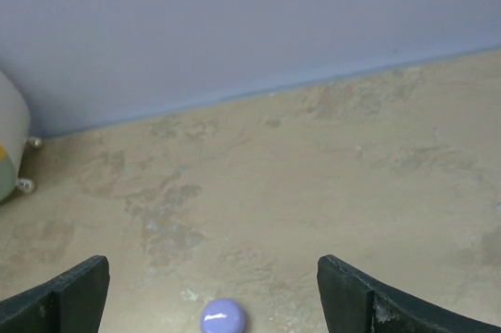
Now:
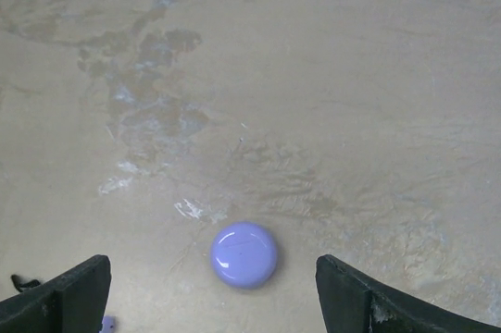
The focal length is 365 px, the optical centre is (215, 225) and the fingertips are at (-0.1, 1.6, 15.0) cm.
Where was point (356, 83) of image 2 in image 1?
[297, 208]
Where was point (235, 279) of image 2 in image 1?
out of view
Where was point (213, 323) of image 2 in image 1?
out of view
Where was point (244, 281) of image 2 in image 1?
out of view
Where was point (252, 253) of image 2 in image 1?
[229, 319]
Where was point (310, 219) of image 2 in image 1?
[269, 296]
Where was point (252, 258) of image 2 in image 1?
[229, 322]
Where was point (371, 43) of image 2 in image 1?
[305, 184]
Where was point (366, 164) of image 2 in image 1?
[305, 257]
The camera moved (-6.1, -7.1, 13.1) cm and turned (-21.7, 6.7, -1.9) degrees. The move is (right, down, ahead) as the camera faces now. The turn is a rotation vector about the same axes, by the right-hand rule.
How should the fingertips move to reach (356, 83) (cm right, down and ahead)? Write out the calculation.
Same point in image 1: (297, 208)
Lens distortion: small
With the camera's turn undone = (297, 208) rotated by (21.7, -6.7, 1.9) degrees = (261, 64)
Shift in x = 261 − 356 = -95 px
Pixels from centre = 261 − 215 = 46 px
Depth = (focal length × move right − pixels from centre × move ahead) / shift = (365 × (-6.1) − 46 × 13.1) / (-95) = (-2226.5 − 602.6) / (-95) = -2829.1 / (-95) = 29.8 cm
Right of the camera ≈ 11.7 cm
Down from the camera ≈ -11.7 cm
Offset = (right, down, depth) − fingertips = (11.7, -11.7, 29.8) − (-0.1, 1.6, 15.0) = (11.8, -13.3, 14.8) cm
Between the fingers? no
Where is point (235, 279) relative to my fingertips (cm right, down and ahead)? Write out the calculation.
Same point in image 1: out of view, so can't triangulate
Depth by eye ≈ 26.1 cm
Right of the camera = (x − centre x) × depth / focal length = (235 − 215) × 26.1 / 365 = 1.4 cm
Down from the camera = (y − centre y) × depth / focal length = (279 − 225) × 26.1 / 365 = 3.9 cm
Offset = (right, down, depth) − fingertips = (1.4, 3.9, 26.1) − (-0.1, 1.6, 15.0) = (1.5, 2.3, 11.1) cm
Between the fingers? no
